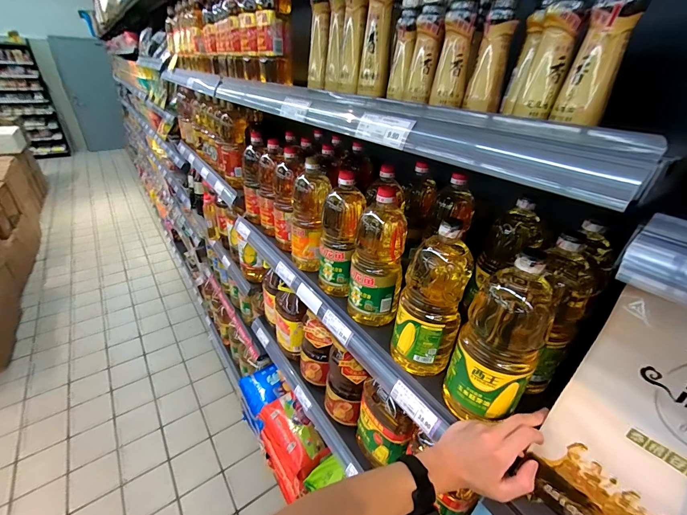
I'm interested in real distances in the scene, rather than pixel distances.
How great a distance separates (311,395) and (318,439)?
14.7 centimetres

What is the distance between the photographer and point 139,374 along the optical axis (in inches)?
76.58

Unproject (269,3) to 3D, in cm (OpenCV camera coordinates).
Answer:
(-16.1, -55.0, 68.3)

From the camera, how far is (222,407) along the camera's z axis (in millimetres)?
1795

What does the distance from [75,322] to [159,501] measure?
1.417 metres

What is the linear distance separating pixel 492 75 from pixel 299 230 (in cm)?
52.9

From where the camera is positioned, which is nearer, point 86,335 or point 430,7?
point 430,7

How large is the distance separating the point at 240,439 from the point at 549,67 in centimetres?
191.1

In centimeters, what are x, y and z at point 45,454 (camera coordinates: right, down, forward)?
(-145.2, 96.1, 153.8)

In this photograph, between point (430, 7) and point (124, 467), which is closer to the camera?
point (430, 7)

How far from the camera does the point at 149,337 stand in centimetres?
219.1

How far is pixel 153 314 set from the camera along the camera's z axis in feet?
7.782

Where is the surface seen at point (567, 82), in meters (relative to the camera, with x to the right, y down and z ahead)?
(0.229, -0.179, 0.322)

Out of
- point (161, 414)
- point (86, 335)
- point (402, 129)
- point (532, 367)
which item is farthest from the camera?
point (86, 335)

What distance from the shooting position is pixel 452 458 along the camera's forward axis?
0.431 m

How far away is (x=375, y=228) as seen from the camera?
1.887 ft

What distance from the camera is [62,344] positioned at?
6.729 ft

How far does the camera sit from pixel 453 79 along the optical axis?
415 millimetres

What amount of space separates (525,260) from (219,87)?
0.889m

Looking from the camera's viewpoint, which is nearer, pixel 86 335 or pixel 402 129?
pixel 402 129

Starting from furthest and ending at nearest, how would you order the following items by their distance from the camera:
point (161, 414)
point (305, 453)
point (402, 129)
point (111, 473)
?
1. point (161, 414)
2. point (111, 473)
3. point (305, 453)
4. point (402, 129)

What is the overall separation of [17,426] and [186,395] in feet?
2.579

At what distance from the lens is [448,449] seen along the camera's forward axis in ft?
1.446
